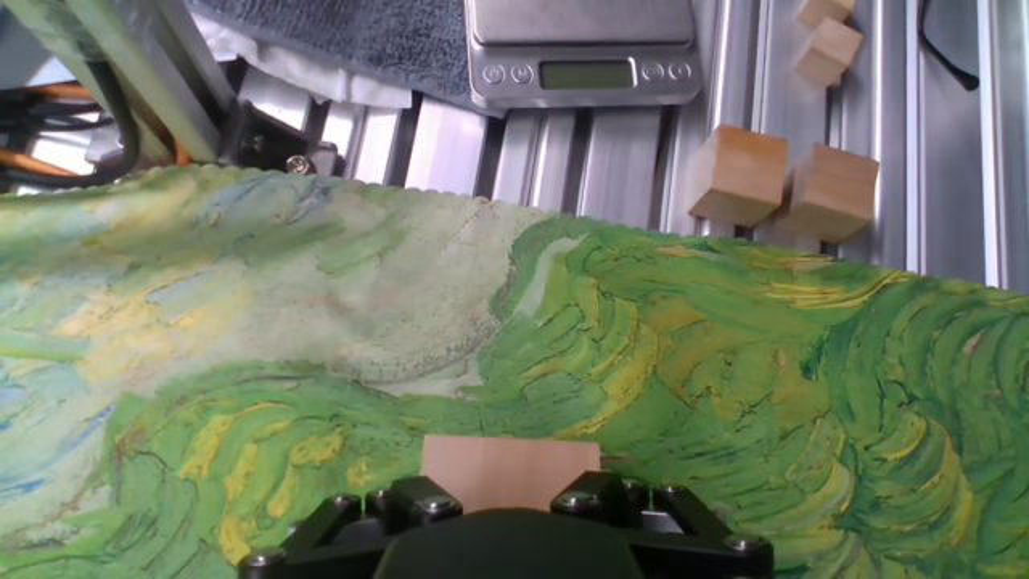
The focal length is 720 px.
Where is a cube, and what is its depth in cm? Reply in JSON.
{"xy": [833, 45], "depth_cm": 34.4}
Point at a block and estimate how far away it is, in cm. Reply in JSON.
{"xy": [737, 166], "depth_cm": 30.9}
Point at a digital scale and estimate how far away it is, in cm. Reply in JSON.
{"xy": [563, 53], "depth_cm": 32.8}
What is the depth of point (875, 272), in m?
0.332
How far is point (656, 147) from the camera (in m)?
0.342
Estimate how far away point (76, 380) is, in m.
0.285
